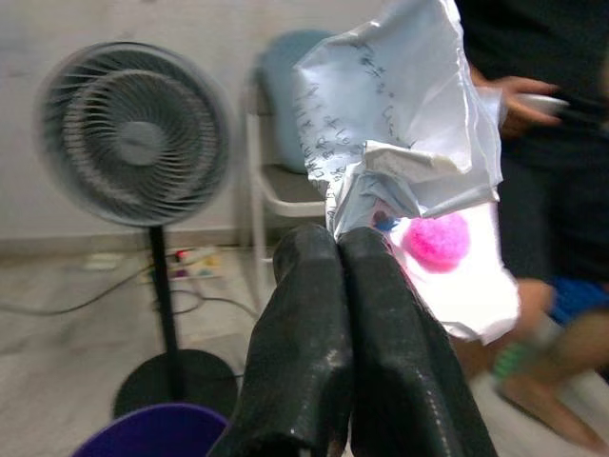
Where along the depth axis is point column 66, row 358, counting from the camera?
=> Roughly 984 mm
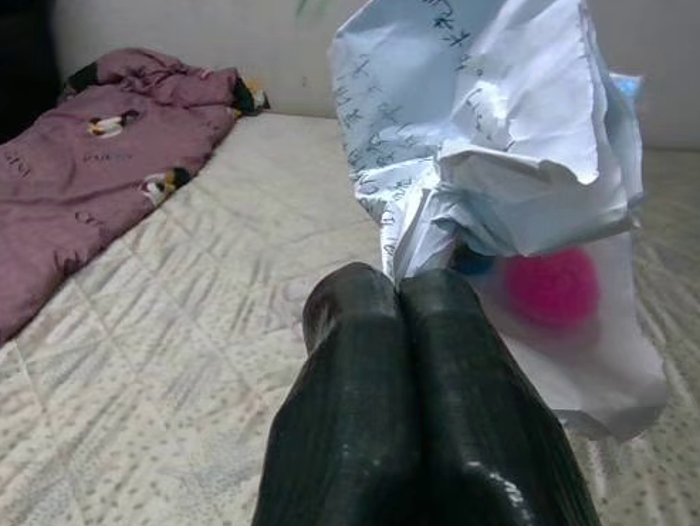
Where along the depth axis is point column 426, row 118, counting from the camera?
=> Roughly 138 mm
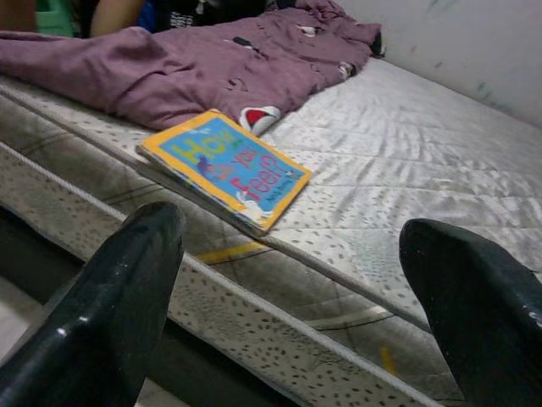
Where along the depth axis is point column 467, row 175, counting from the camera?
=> Roughly 720 mm
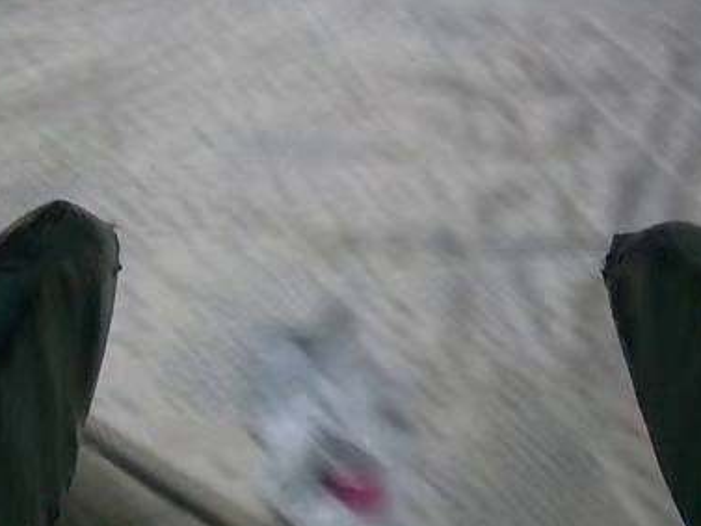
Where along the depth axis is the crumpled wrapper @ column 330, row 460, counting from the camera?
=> Roughly 323 mm
